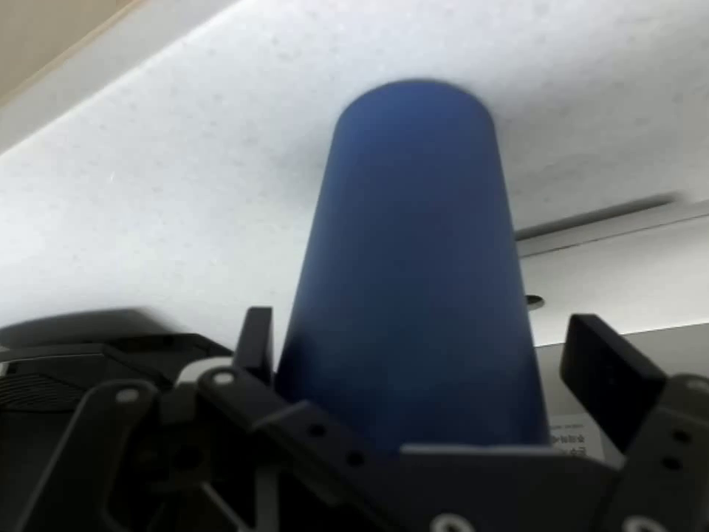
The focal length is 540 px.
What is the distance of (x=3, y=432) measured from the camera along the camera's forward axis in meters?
0.434

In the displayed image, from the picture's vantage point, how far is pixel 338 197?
16.7 centimetres

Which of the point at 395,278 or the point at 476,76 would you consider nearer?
the point at 395,278

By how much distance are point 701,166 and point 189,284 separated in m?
0.257

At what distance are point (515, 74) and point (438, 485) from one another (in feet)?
0.474

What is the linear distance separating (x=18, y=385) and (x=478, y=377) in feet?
1.242

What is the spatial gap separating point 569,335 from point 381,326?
63 mm

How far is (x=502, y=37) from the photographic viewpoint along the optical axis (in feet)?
0.557

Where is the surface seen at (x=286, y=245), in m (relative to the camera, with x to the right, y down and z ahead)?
(-0.035, -0.010, 0.278)

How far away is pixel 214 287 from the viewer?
32.3 centimetres

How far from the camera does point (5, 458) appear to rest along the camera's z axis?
1.380ft

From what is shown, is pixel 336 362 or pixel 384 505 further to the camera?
pixel 336 362

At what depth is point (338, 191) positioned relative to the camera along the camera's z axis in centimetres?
16.8

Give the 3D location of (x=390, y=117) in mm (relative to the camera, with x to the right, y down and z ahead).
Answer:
(11, -48, 175)

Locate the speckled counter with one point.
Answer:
(155, 191)

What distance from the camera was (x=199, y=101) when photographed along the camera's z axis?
19.5cm

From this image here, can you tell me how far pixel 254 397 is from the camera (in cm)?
10.8
